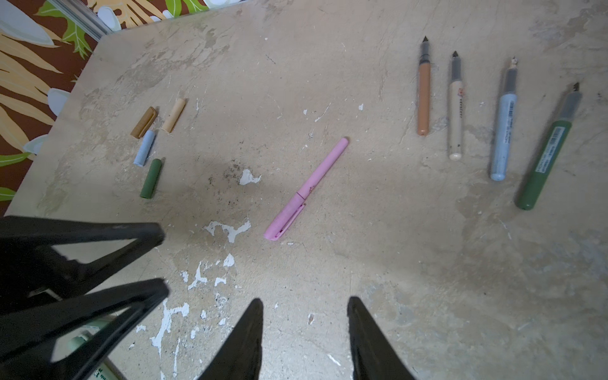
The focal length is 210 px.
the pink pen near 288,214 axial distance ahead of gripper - 137 mm
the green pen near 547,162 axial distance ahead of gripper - 102 mm
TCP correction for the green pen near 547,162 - right 204 mm; up 26 mm
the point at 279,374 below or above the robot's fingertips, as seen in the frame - below
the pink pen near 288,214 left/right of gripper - left
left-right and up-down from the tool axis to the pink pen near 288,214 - left 14 mm; down 42 mm
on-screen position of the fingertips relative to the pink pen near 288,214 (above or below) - below
